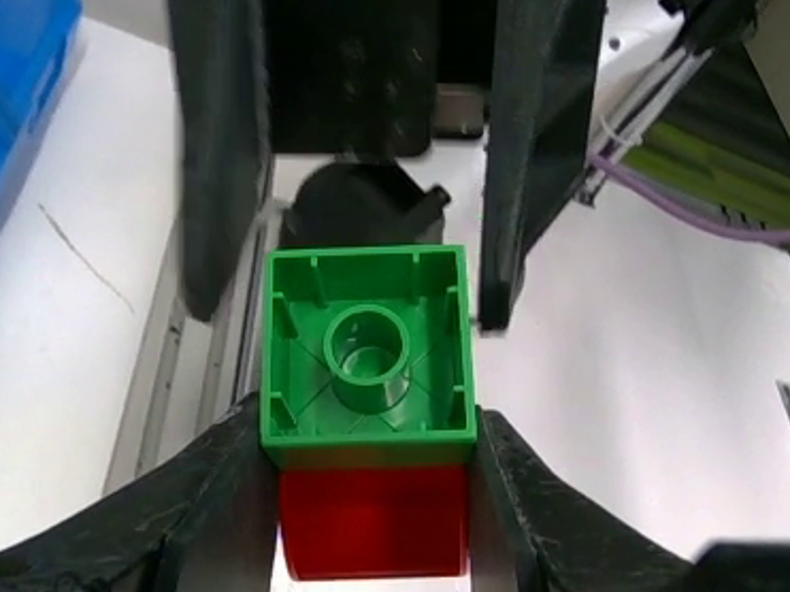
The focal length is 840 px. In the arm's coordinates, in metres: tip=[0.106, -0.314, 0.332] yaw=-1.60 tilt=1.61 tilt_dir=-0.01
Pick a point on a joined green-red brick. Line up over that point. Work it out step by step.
Joined green-red brick: at (365, 360)
Spot straight below the gripper: (372, 422)
Gap right in the image ≈ -0.007 m
Gap up in the image ≈ 0.001 m
Image right, in the arm's axes = (cos(yaw), sin(yaw)) = (cos(-1.60), sin(-1.60)) = (-0.029, -1.000)
Image up, in the arm's axes = (-sin(yaw), cos(yaw)) = (1.000, -0.029)
Move = gap right × image right + gap up × image up = -0.007 × (-0.029, -1.000) + 0.001 × (1.000, -0.029) = (0.001, 0.007) m
Goal = tip + move = (0.106, -0.314) + (0.001, 0.007) = (0.107, -0.307) m
Distance to move = √(0.001² + 0.007²) = 0.007 m
Already lined up (within 0.02 m)? 0.007 < 0.02, so yes
